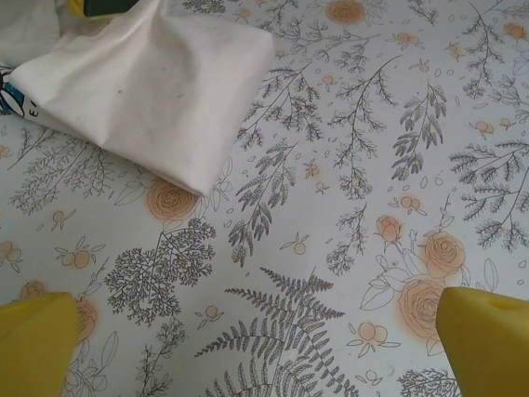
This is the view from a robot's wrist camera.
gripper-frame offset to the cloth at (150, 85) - 8.0 centimeters to the left, 1.1 centimeters up, 21.5 centimeters forward
